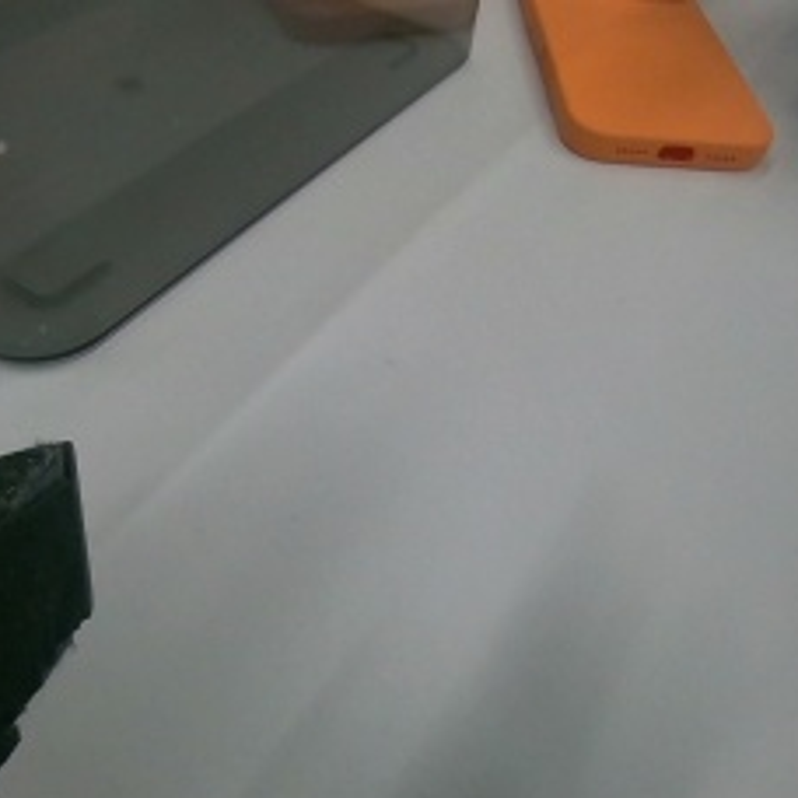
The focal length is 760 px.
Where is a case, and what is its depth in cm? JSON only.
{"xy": [645, 82], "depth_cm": 27.9}
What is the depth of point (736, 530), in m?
0.177
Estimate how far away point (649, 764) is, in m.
0.144
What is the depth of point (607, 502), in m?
0.179
